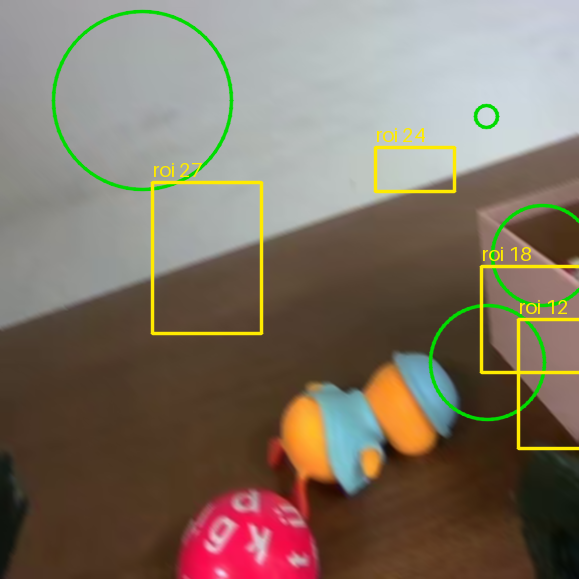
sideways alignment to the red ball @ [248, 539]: 0.01 metres to the left.
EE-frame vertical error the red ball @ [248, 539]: 0.11 metres down.
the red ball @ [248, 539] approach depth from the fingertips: 0.08 metres.
